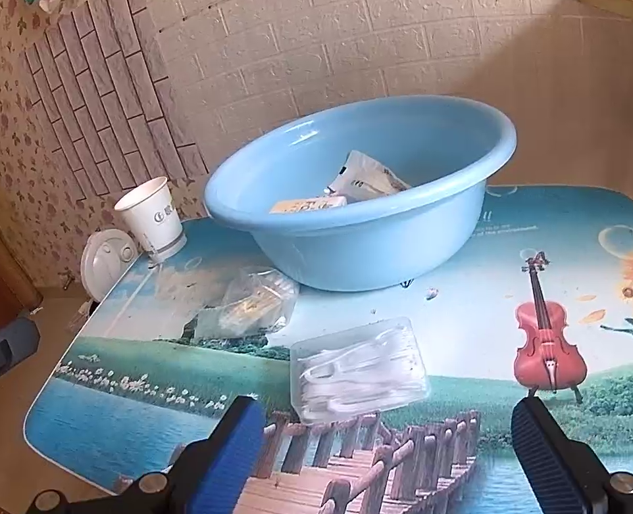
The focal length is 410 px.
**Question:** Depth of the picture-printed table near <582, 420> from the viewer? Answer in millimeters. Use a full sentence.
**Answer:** The picture-printed table near <582, 420> has a depth from the camera of 172 millimeters.

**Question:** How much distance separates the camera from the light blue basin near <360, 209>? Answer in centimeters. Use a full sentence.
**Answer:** The light blue basin near <360, 209> is at a depth of 22.3 centimeters.

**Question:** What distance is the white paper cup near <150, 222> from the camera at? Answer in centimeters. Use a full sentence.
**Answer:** The white paper cup near <150, 222> has a depth from the camera of 45.1 centimeters.

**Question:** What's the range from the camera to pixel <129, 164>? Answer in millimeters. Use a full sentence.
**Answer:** In this image, the depth of pixel <129, 164> is roughly 1118 millimeters.

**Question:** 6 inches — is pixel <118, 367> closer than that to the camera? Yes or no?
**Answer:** no

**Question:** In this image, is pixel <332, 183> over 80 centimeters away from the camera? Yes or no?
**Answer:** no

